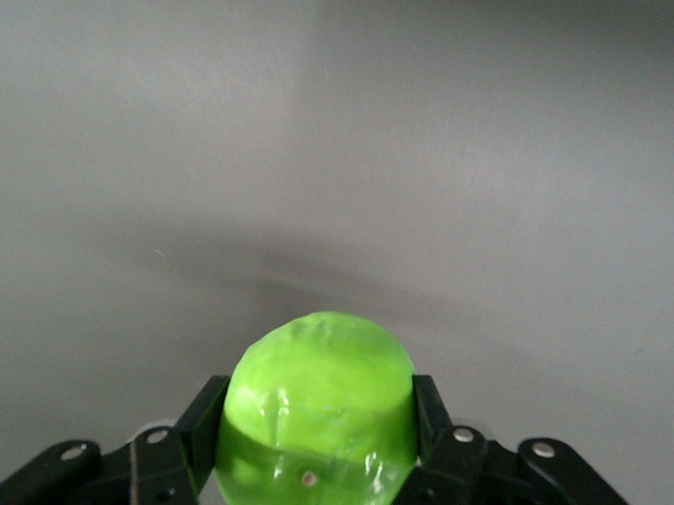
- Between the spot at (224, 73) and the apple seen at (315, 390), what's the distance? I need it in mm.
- Approx. 224 mm.
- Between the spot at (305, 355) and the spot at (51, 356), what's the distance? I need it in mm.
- Approx. 286 mm.
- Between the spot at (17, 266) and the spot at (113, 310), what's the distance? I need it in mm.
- Approx. 82 mm.
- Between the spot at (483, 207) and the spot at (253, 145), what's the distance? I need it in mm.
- Approx. 156 mm.
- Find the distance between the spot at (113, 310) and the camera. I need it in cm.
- Approx. 30.4 cm.
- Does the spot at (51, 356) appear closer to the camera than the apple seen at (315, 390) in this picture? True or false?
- False.
